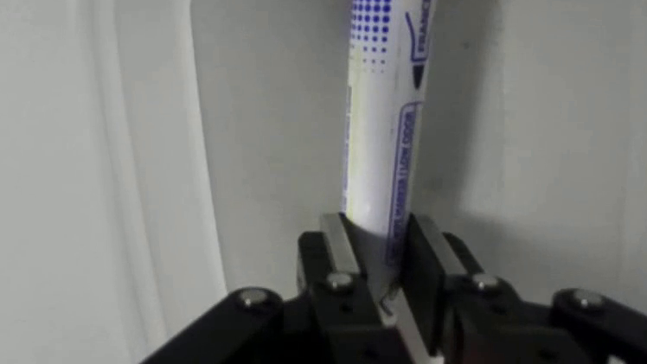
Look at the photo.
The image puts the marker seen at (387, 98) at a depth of 15 cm.
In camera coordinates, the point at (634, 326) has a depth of 12 cm.
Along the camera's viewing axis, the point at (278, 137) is 18 cm out.
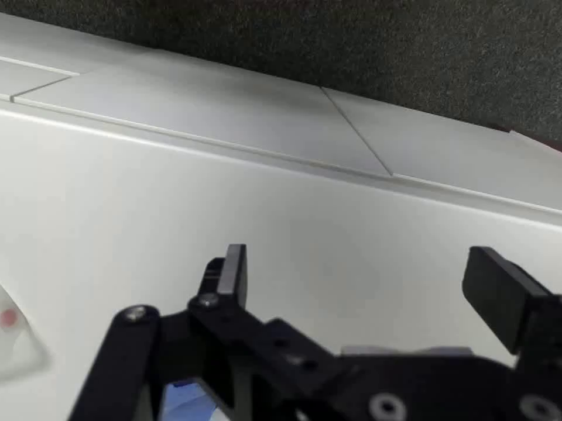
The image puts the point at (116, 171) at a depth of 43 cm.
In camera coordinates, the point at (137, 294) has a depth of 49 cm.
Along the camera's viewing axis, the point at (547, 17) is 123 cm out.
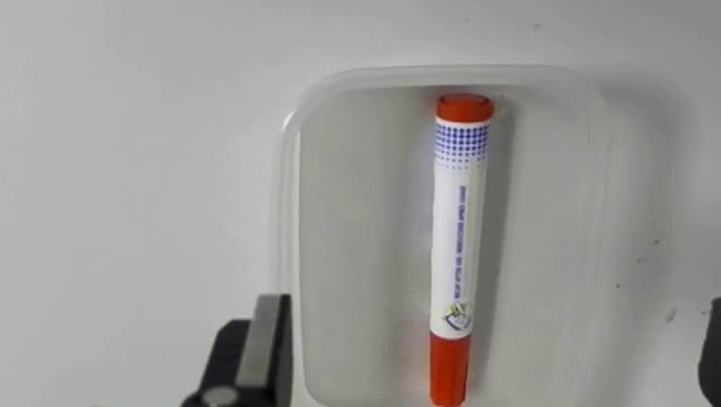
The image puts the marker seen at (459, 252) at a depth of 32 cm.
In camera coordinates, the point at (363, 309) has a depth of 33 cm.
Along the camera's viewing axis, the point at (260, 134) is 29 cm out.
